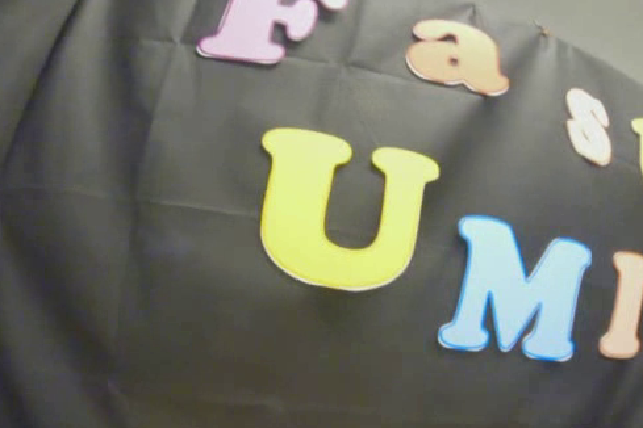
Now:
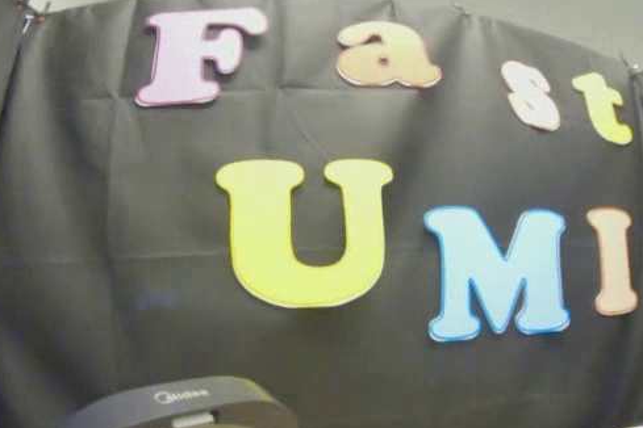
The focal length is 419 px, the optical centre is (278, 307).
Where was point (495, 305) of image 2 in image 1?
[506, 323]
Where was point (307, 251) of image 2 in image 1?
[337, 231]
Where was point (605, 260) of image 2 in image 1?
[620, 303]
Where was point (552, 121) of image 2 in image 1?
[603, 156]
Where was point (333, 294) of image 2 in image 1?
[354, 279]
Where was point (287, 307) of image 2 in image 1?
[305, 283]
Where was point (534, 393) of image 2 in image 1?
[521, 415]
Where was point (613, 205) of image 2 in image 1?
[640, 252]
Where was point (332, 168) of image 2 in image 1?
[380, 154]
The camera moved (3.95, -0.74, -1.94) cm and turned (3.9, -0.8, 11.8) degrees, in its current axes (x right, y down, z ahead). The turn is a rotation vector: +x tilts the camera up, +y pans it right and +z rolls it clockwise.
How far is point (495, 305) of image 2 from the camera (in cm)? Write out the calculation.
In image 1: (506, 323)
Lens distortion: too large to triangulate
Depth by eye ≈ 85.9 cm
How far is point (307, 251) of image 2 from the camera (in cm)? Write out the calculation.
In image 1: (337, 231)
Lens distortion: too large to triangulate
Depth by eye ≈ 85.5 cm
